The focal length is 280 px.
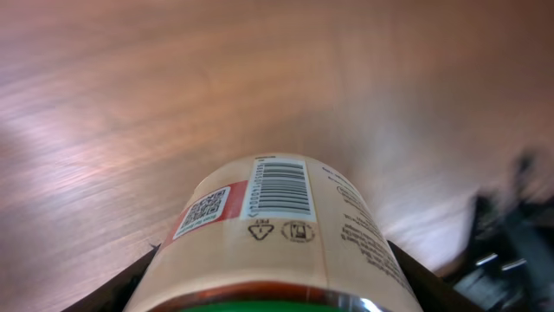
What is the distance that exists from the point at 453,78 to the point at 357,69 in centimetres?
16.7

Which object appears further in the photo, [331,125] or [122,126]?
[331,125]

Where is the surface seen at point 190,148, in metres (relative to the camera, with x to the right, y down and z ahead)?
(-0.117, -0.011, 0.375)

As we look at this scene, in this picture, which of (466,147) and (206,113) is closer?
(206,113)

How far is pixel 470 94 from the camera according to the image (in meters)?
0.456

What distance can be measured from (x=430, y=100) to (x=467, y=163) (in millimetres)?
126

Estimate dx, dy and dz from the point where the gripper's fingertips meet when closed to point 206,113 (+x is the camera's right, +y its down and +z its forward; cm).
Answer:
(-9.5, -9.3, 28.2)

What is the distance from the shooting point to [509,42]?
467mm

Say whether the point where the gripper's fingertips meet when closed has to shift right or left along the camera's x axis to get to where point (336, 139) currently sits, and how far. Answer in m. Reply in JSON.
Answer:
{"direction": "right", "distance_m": 0.087}

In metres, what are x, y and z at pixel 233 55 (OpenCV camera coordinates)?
(-0.060, -0.138, 0.380)

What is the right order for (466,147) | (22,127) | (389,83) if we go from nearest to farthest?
(22,127), (389,83), (466,147)

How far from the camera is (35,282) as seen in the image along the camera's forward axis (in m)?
0.345

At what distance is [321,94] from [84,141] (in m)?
0.320

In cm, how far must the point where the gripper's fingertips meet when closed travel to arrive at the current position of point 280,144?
30.7

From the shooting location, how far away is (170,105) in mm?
368

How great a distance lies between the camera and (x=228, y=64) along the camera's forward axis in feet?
1.246

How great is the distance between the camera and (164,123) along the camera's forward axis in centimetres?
36.7

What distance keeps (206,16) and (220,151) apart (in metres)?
0.181

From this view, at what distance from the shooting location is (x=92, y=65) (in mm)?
348

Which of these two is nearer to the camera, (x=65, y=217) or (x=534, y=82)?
(x=65, y=217)

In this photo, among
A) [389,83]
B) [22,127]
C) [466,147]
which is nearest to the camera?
[22,127]

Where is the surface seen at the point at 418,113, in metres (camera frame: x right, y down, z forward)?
(0.221, -0.069, 0.439)

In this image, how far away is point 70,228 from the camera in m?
0.350

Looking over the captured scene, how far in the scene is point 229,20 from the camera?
377mm

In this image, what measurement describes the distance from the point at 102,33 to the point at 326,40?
296 millimetres

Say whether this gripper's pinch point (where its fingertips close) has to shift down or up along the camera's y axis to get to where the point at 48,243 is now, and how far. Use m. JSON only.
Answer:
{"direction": "down", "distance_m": 0.074}

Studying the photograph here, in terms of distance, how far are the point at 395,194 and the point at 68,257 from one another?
18.16 inches
